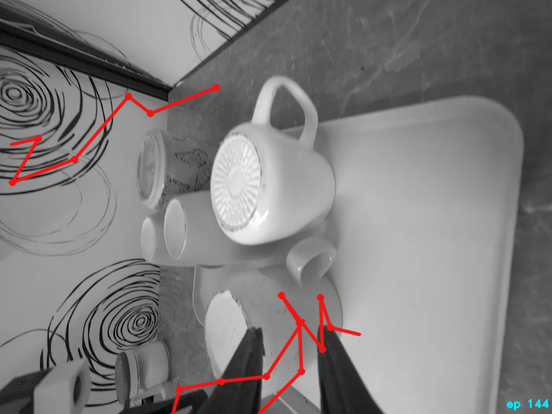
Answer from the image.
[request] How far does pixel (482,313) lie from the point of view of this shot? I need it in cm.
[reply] 13.7
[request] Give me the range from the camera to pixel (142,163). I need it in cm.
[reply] 27.7
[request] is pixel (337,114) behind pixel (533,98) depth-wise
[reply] yes
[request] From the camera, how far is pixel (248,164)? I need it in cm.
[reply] 17.5
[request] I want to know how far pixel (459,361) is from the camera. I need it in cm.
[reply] 14.4
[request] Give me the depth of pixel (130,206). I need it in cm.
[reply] 58.1
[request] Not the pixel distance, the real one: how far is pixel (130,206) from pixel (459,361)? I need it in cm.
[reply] 64.8
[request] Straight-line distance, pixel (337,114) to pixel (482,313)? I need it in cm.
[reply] 18.3
